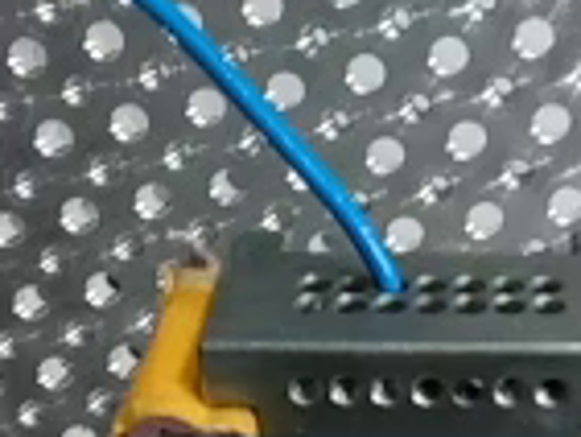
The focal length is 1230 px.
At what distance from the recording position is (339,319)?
0.129m

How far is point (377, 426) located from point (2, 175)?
0.696ft

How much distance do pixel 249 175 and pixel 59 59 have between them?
0.174 ft

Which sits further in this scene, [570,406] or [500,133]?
[500,133]

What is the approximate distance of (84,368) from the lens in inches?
13.10

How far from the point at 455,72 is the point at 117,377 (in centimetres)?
12.2

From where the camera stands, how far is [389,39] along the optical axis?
28.6cm

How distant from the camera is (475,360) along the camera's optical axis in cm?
12.2

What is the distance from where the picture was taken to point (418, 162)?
0.962 ft

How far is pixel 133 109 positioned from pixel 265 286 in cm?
18.0

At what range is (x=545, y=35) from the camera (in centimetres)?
27.7

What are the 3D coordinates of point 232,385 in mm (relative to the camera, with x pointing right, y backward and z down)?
(-6, -129, 17)

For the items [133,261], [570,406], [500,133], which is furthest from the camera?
[133,261]

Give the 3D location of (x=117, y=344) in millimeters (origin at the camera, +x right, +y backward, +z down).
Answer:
(-45, -328, 33)

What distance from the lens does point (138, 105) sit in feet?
1.005

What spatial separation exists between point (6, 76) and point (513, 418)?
216mm

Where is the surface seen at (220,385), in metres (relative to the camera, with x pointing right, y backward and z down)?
(-0.007, -0.129, 0.017)

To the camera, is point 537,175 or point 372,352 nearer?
point 372,352

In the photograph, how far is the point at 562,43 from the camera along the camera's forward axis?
27.7cm

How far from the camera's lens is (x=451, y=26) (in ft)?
0.924

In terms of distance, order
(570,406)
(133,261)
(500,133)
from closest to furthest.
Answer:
(570,406)
(500,133)
(133,261)

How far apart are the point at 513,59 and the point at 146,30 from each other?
3.45 inches
